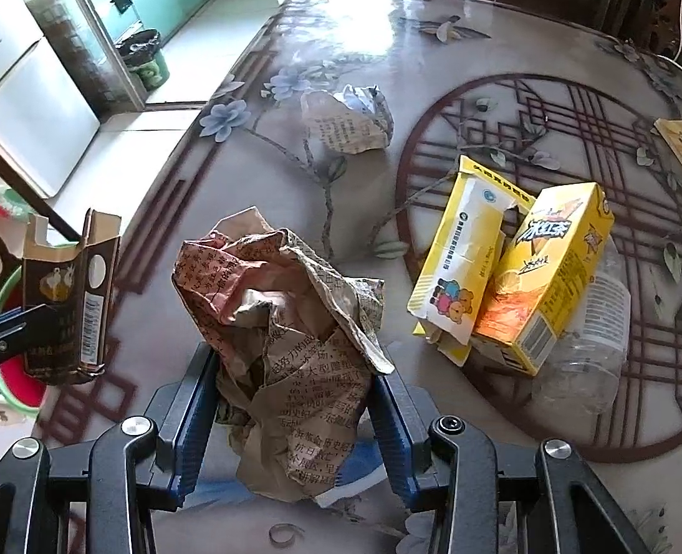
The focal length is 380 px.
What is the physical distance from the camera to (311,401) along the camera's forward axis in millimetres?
96

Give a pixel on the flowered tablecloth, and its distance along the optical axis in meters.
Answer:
(421, 40), 0.427 meters

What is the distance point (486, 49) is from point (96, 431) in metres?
0.601

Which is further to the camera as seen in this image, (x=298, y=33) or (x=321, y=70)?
(x=298, y=33)

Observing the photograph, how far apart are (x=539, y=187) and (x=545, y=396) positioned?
185 millimetres

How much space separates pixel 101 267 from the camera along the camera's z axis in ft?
0.539

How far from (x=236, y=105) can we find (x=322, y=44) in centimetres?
15.2

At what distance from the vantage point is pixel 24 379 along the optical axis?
0.388 metres

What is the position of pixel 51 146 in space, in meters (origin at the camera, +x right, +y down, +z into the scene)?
(-1.279, -0.574, 1.271)

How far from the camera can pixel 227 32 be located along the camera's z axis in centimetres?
186.5

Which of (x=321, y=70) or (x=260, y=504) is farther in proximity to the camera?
(x=321, y=70)

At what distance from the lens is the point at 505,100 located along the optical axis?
14.54 inches

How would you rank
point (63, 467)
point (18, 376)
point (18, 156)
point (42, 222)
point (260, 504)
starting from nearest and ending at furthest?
point (63, 467) → point (42, 222) → point (260, 504) → point (18, 376) → point (18, 156)

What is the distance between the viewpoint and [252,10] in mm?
1973

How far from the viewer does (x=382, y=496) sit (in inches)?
8.67

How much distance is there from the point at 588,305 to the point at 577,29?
0.544 m

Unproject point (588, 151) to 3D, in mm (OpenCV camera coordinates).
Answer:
(271, -126, 333)

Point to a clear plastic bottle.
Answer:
[589, 364]

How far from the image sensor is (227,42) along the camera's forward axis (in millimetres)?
1808
